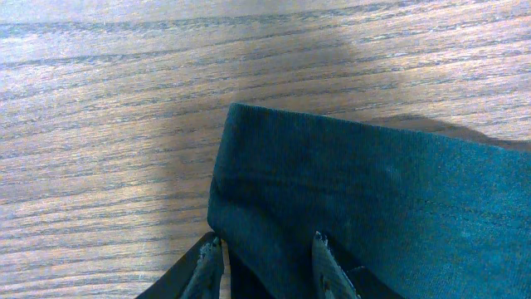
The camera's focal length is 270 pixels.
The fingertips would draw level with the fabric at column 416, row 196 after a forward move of 0.6 centimeters.
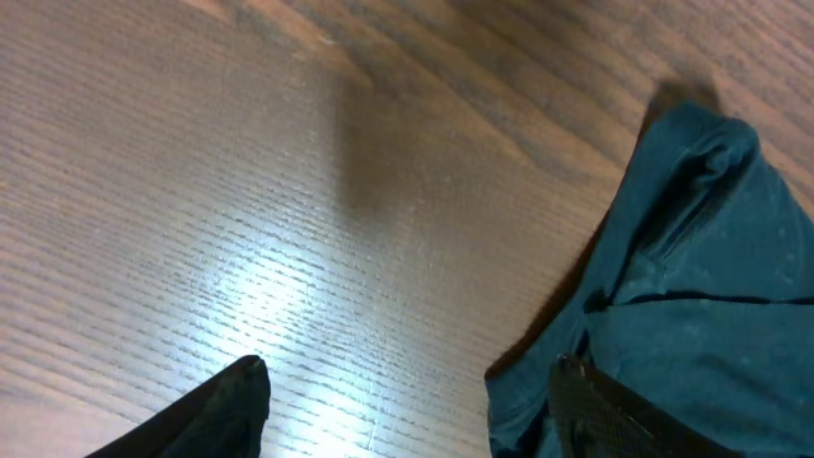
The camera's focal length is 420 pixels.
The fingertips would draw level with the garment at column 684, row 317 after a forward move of 9.7 centimeters.
